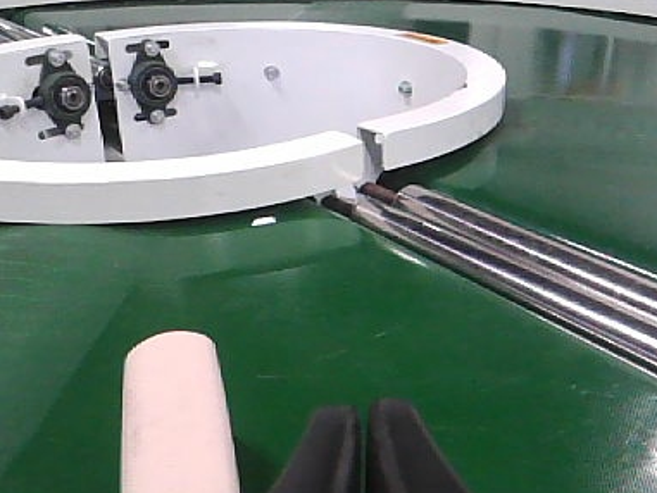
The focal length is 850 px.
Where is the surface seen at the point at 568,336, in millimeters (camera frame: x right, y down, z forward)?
(131, 49, 458)

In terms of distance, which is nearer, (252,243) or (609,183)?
(252,243)

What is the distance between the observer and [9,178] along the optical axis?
0.607m

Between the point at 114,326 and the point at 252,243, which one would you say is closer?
the point at 114,326

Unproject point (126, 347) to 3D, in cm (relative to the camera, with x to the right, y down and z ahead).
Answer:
(-10.9, 5.5, 46.8)

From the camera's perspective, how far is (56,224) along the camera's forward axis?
2.010 ft

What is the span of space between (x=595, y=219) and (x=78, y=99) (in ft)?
2.194

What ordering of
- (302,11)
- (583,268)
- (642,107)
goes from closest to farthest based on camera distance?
(583,268) → (642,107) → (302,11)

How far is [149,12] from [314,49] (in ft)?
1.643

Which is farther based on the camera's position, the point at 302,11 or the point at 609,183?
the point at 302,11

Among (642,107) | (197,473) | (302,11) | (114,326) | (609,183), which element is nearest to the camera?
(197,473)

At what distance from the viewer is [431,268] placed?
0.542 metres

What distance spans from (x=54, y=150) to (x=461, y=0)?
0.846 m

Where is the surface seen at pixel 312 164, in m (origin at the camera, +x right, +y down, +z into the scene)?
(-0.011, -0.062, 0.638)

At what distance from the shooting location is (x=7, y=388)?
0.436 m

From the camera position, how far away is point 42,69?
1016 mm

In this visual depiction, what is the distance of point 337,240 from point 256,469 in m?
0.243

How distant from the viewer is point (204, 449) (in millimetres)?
293

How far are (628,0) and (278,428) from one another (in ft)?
3.963

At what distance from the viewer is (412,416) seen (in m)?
0.114

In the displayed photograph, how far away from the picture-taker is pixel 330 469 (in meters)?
0.096

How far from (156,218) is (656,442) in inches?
14.53

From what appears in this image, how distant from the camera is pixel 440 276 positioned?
0.531 m
